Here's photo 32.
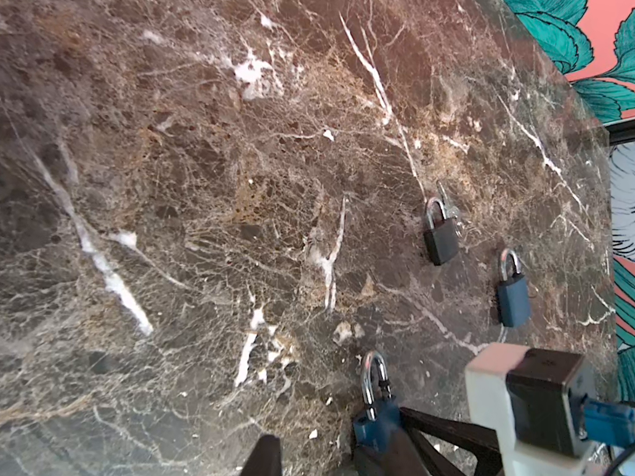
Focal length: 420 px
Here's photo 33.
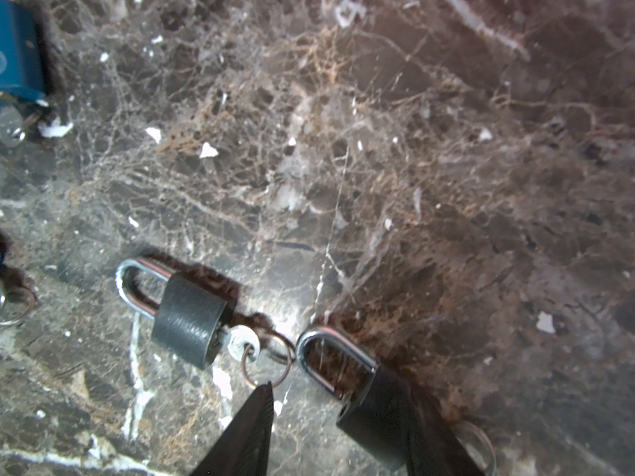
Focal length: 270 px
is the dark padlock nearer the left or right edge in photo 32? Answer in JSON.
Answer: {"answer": "right"}
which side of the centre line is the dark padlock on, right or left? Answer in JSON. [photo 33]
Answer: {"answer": "left"}
